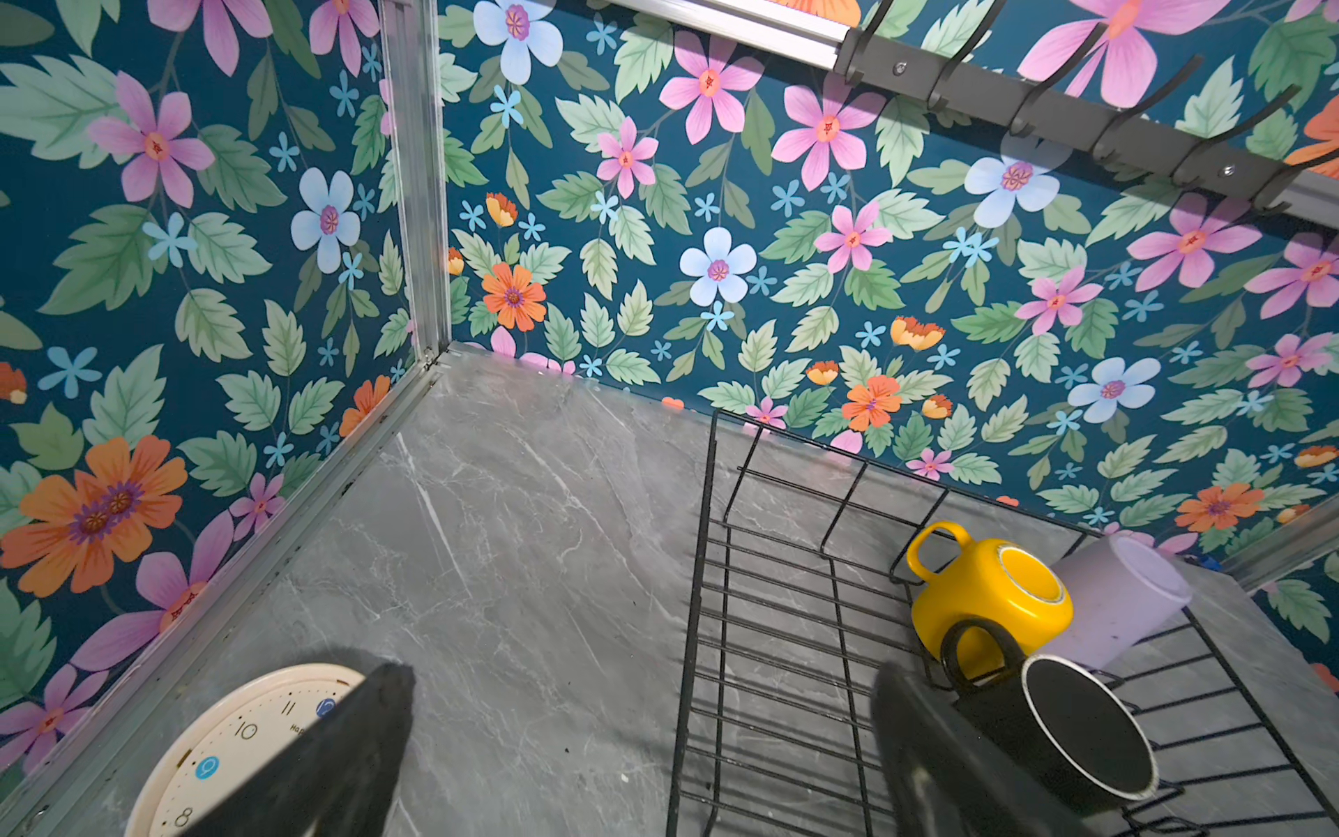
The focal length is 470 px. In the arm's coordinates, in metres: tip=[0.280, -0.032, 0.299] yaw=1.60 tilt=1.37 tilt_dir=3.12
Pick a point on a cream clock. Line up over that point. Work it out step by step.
Cream clock: at (267, 713)
Going straight down, the gripper lands: below the picture
Offset right in the picture: about -0.174 m
Offset up in the picture: about 0.082 m
Picture right, in the arm's axes = (cos(yaw), sin(yaw)) = (cos(1.60), sin(1.60)) = (-0.029, 1.000)
Picture up, in the arm's axes = (-sin(yaw), cos(yaw)) = (-1.000, -0.029)
Move = offset right * picture right + offset up * picture up = -0.174 * (-0.029, 1.000) + 0.082 * (-1.000, -0.029) = (-0.077, -0.176) m
New position = tip + move = (0.280, -0.032) + (-0.077, -0.176) = (0.203, -0.208) m
Length of the move = sqrt((-0.077)^2 + (-0.176)^2) = 0.192 m
Already lined up (within 0.02 m)? 0.192 >= 0.02, so no
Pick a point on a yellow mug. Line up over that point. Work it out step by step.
Yellow mug: at (997, 582)
Going straight down, the gripper lands: below the picture
Offset right in the picture: about 0.329 m
Offset up in the picture: about 0.169 m
Picture right, in the arm's axes = (cos(yaw), sin(yaw)) = (cos(1.60), sin(1.60)) = (-0.029, 1.000)
Picture up, in the arm's axes = (-sin(yaw), cos(yaw)) = (-1.000, -0.029)
Move = offset right * picture right + offset up * picture up = 0.329 * (-0.029, 1.000) + 0.169 * (-1.000, -0.029) = (-0.179, 0.324) m
New position = tip + move = (0.280, -0.032) + (-0.179, 0.324) = (0.101, 0.292) m
Length of the move = sqrt((-0.179)^2 + 0.324^2) = 0.370 m
Already lined up (within 0.02 m)? 0.370 >= 0.02, so no
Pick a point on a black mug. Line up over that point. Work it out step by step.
Black mug: at (1048, 713)
Going straight down, the gripper lands: below the picture
Offset right in the picture: about 0.310 m
Offset up in the picture: about 0.081 m
Picture right, in the arm's axes = (cos(yaw), sin(yaw)) = (cos(1.60), sin(1.60)) = (-0.029, 1.000)
Picture up, in the arm's axes = (-sin(yaw), cos(yaw)) = (-1.000, -0.029)
Move = offset right * picture right + offset up * picture up = 0.310 * (-0.029, 1.000) + 0.081 * (-1.000, -0.029) = (-0.090, 0.308) m
New position = tip + move = (0.280, -0.032) + (-0.090, 0.308) = (0.190, 0.276) m
Length of the move = sqrt((-0.090)^2 + 0.308^2) = 0.321 m
Already lined up (within 0.02 m)? 0.321 >= 0.02, so no
